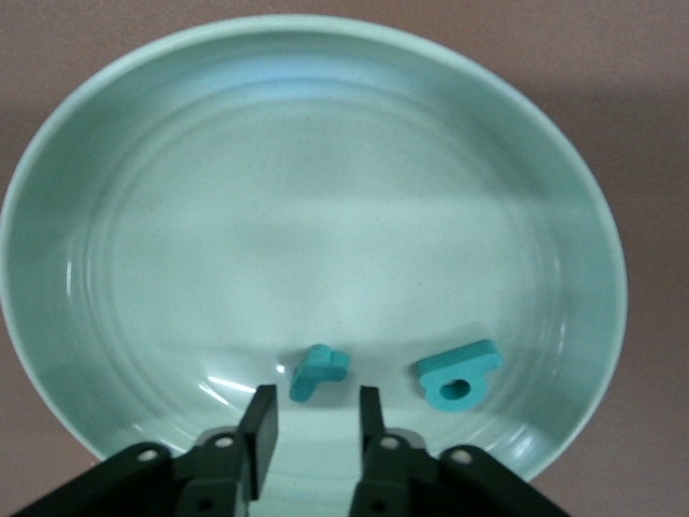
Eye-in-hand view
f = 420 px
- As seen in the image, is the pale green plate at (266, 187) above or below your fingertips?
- Above.
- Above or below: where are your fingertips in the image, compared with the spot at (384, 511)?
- Above.
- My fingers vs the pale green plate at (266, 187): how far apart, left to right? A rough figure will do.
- Left: 15 mm.
